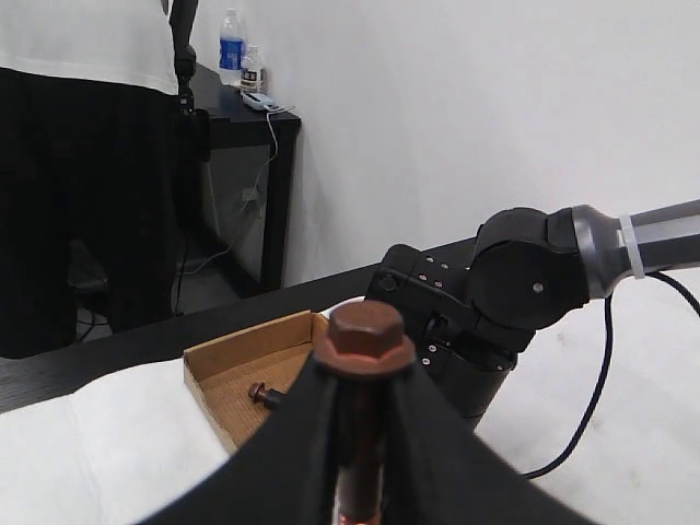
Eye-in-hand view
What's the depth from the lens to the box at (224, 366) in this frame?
Roughly 57 centimeters from the viewpoint.

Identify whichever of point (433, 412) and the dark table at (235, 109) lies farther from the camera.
The dark table at (235, 109), I'd say.

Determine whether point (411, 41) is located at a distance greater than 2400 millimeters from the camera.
no

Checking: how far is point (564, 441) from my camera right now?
I'd say 54 centimeters.

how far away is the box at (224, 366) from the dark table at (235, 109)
Close to 105 centimeters.

